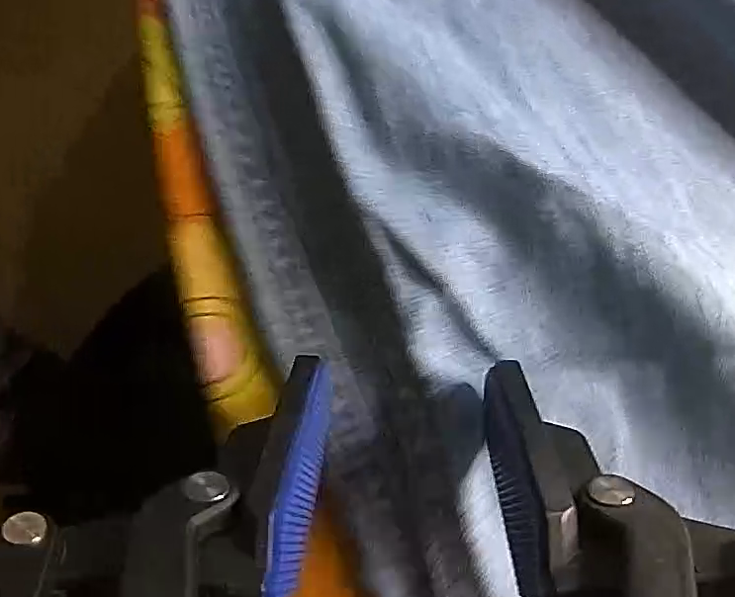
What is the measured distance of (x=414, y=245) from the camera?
130 mm

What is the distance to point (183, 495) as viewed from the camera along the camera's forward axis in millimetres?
83

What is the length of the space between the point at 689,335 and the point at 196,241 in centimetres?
11.7

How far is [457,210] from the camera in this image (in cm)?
13.5

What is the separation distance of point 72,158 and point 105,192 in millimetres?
67

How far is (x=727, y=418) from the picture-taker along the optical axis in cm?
12.7

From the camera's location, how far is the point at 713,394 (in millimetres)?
128

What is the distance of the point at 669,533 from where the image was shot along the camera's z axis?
67mm

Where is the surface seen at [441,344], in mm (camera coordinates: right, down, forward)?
(15, 10, 125)

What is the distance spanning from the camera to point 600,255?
132 millimetres

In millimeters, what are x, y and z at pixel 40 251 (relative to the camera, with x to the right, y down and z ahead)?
(-371, -42, 620)

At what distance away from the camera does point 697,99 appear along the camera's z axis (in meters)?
0.149

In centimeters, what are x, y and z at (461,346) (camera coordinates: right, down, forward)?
(1.9, 1.0, 12.5)

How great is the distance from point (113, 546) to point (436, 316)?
79 mm

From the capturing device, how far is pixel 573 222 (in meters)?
0.133

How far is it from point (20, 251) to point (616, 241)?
0.671 meters

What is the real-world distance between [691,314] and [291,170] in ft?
0.330
